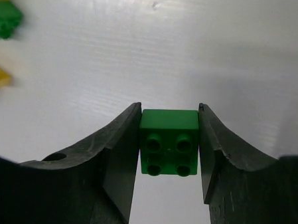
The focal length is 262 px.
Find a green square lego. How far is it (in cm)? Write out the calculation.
Location: (169, 142)
Edges: (168, 174), (169, 109)
Size in the image = sqrt((169 - 168)^2 + (174 - 109)^2) = 65 px
Physical size ≈ 3.4 cm
Depth = focal length * physical size / size in the image = 262 * 3.4 / 65 = 13.7 cm
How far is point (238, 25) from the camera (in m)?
0.219
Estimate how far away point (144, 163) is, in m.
0.136
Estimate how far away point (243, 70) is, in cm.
22.8
